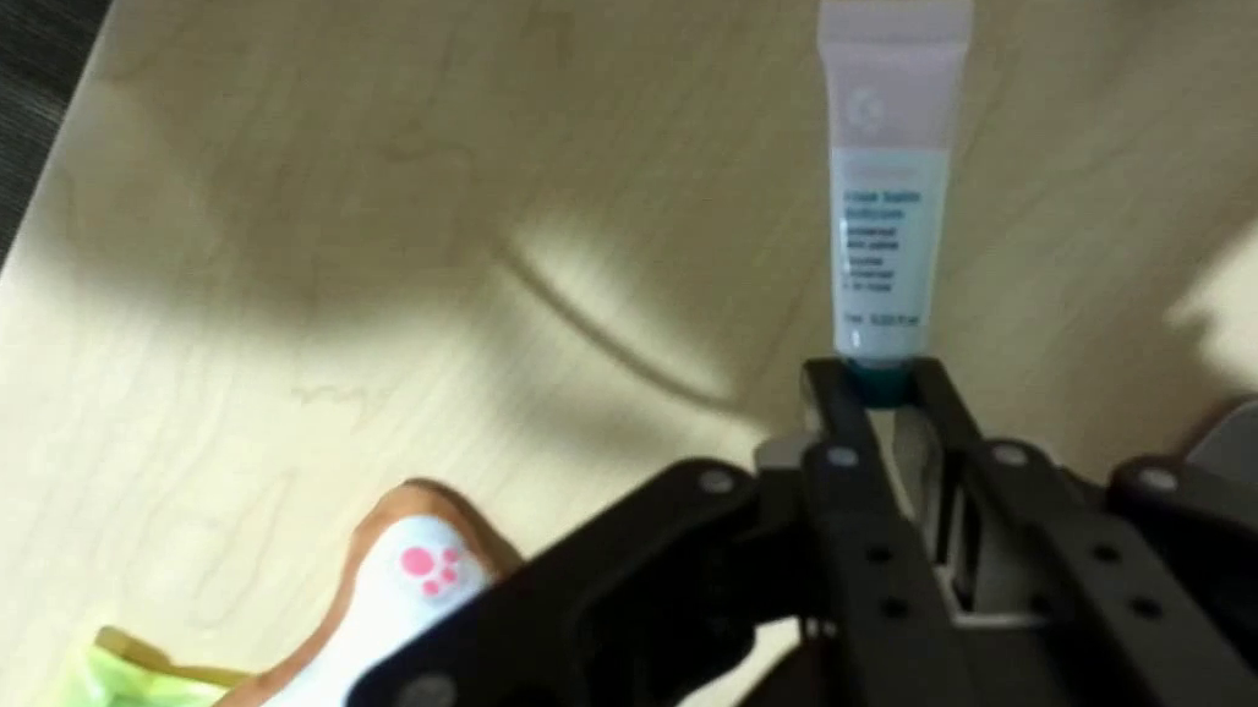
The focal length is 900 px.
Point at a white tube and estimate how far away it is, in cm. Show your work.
Location: (890, 201)
Endpoints: (895, 0), (895, 360)
Span in the image = 360 - 0 = 360 px
Physical span ≈ 6.0 cm
Distance = focal length · physical span / span in the image = 900 · 6.0 / 360 = 15.0 cm
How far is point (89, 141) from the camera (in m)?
0.239
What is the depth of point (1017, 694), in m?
0.087
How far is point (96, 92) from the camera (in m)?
0.234
